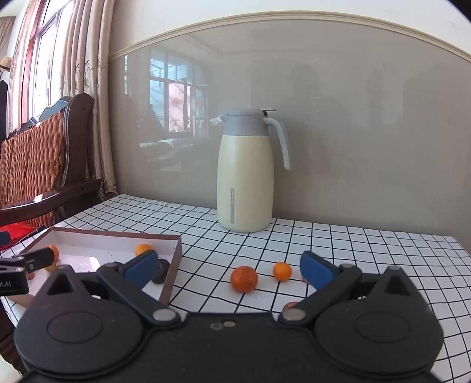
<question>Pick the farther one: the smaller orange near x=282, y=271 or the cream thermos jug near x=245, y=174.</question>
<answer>The cream thermos jug.</answer>
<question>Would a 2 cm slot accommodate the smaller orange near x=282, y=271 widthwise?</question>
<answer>No.</answer>
